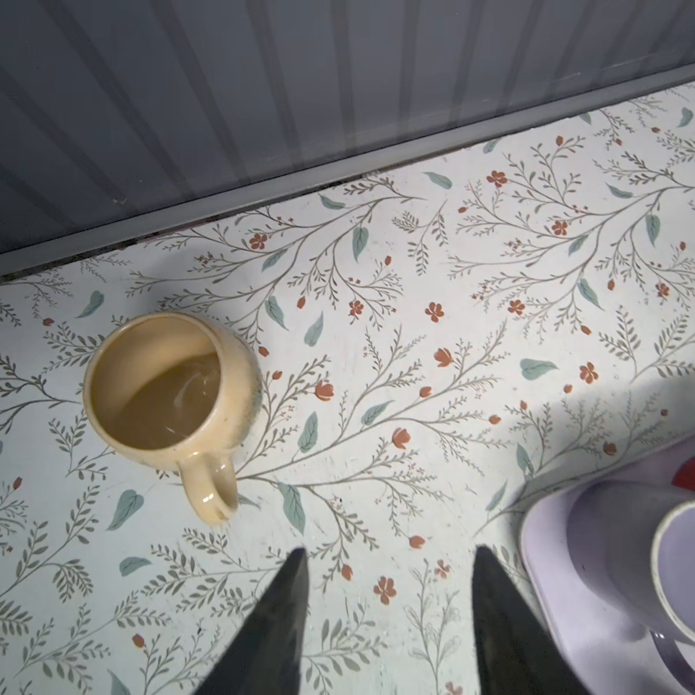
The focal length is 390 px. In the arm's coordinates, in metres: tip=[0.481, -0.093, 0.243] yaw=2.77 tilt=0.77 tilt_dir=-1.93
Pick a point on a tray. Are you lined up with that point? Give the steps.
Tray: at (603, 640)
Where the gripper would land if it went straight down: (387, 509)
Offset right in the picture ≈ 0.157 m
Offset up in the picture ≈ -0.085 m
Picture right, in the arm's axes = (cos(yaw), sin(yaw)) = (cos(2.77), sin(2.77)) = (-0.932, 0.363)
Picture up, in the arm's axes = (-sin(yaw), cos(yaw)) = (-0.363, -0.932)
Move = offset right × picture right + offset up × picture up = 0.157 × (-0.932, 0.363) + (-0.085) × (-0.363, -0.932) = (-0.115, 0.136) m
Goal = tip + move = (0.481, -0.093) + (-0.115, 0.136) = (0.366, 0.043) m
Distance to move = √((-0.115)² + 0.136²) = 0.178 m
Lined up (within 0.02 m)? 0.178 ≥ 0.02, so no
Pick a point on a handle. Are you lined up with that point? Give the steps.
Handle: at (209, 481)
Where the gripper would land if it went straight down: (387, 509)
Offset right in the picture ≈ -0.110 m
Offset up in the picture ≈ 0.020 m
Picture right, in the arm's axes = (cos(yaw), sin(yaw)) = (cos(2.77), sin(2.77)) = (-0.932, 0.363)
Picture up, in the arm's axes = (-sin(yaw), cos(yaw)) = (-0.363, -0.932)
Move = offset right × picture right + offset up × picture up = -0.110 × (-0.932, 0.363) + 0.020 × (-0.363, -0.932) = (0.095, -0.059) m
Goal = tip + move = (0.481, -0.093) + (0.095, -0.059) = (0.576, -0.152) m
Distance to move = √(0.095² + (-0.059)²) = 0.112 m
Lined up (within 0.02 m)? 0.112 ≥ 0.02, so no
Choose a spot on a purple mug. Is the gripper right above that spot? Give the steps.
Purple mug: at (668, 553)
Where the gripper would land if it went straight down: (387, 509)
Offset right in the picture ≈ 0.159 m
Offset up in the picture ≈ -0.017 m
Picture right, in the arm's axes = (cos(yaw), sin(yaw)) = (cos(2.77), sin(2.77)) = (-0.932, 0.363)
Picture up, in the arm's axes = (-sin(yaw), cos(yaw)) = (-0.363, -0.932)
Move = offset right × picture right + offset up × picture up = 0.159 × (-0.932, 0.363) + (-0.017) × (-0.363, -0.932) = (-0.142, 0.074) m
Goal = tip + move = (0.481, -0.093) + (-0.142, 0.074) = (0.339, -0.019) m
Distance to move = √((-0.142)² + 0.074²) = 0.160 m
Lined up (within 0.02 m)? 0.160 ≥ 0.02, so no
